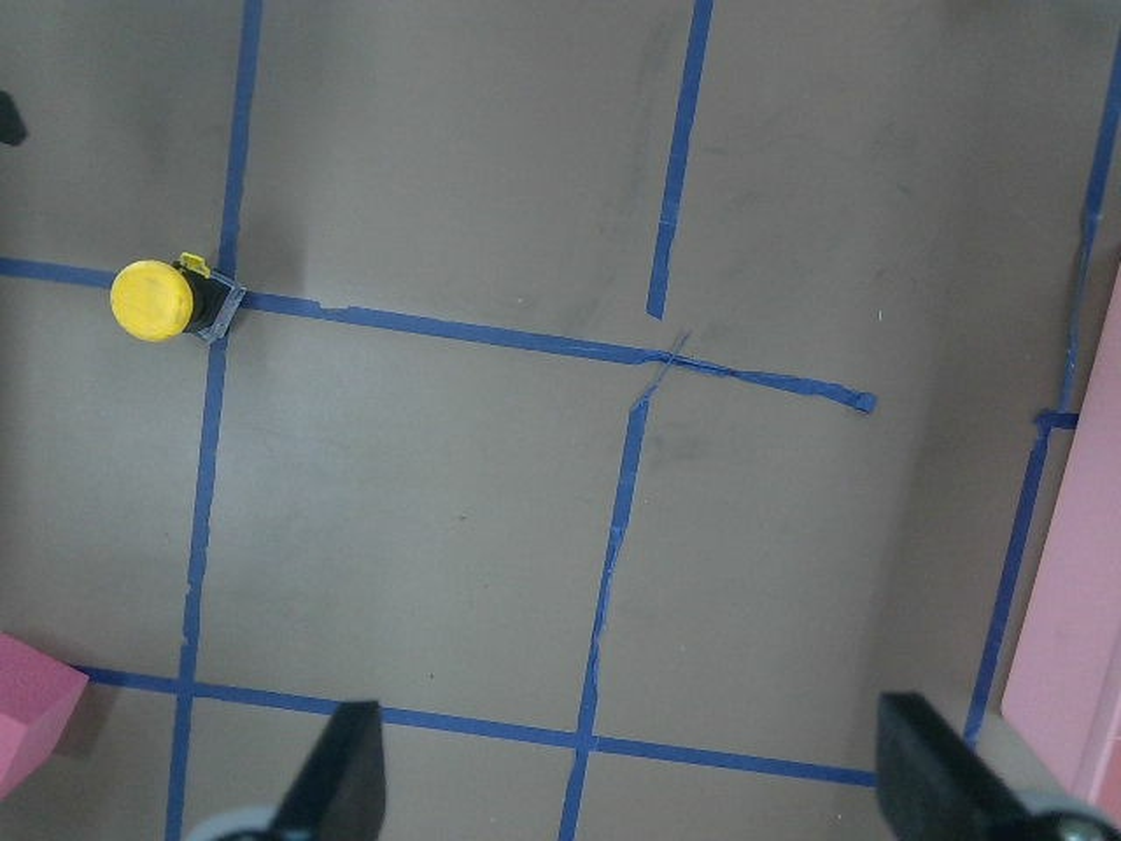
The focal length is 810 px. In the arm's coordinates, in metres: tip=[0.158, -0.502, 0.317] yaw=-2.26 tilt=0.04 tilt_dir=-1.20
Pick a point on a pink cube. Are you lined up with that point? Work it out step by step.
Pink cube: at (41, 687)
Spot straight below the gripper: (579, 484)
Offset right in the image: about -0.309 m
Offset up in the image: about -0.108 m
Image right, in the arm's axes = (cos(yaw), sin(yaw)) = (cos(-2.26), sin(-2.26)) = (-0.636, -0.772)
Image up, in the arm's axes = (-sin(yaw), cos(yaw)) = (0.772, -0.636)
Move = offset right * image right + offset up * image up = -0.309 * (-0.636, -0.772) + (-0.108) * (0.772, -0.636) = (0.113, 0.307) m
Target = tip + move = (0.158, -0.502) + (0.113, 0.307) = (0.271, -0.195) m
Distance to move = sqrt(0.113^2 + 0.307^2) = 0.327 m
Lined up (within 0.02 m)? 0.327 >= 0.02, so no
